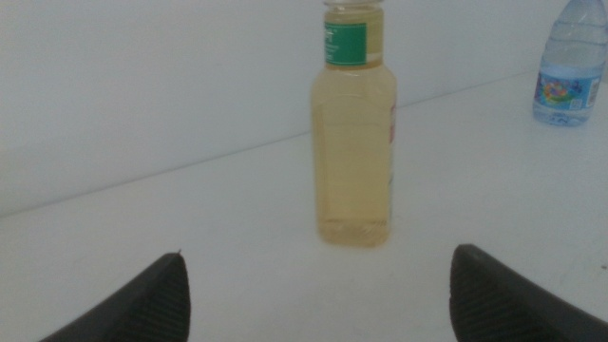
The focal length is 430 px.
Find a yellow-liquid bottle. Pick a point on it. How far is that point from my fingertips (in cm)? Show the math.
Where the fingertips would meet: at (322, 276), depth ≈ 11.9 cm
Yellow-liquid bottle: at (353, 96), depth ≈ 29.6 cm
Ahead = object depth - fingertip depth = 29.6 - 11.9 = 17.7 cm
Right of the fingertips ≈ 2.7 cm
Down from the fingertips ≈ -8.2 cm
Straight-line distance = √(ahead² + right² + down²) = √(17.7² + 2.7² + (-8.2)²) = 19.7 cm
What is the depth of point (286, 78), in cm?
51.8
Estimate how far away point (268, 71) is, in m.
0.504
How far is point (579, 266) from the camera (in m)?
0.316
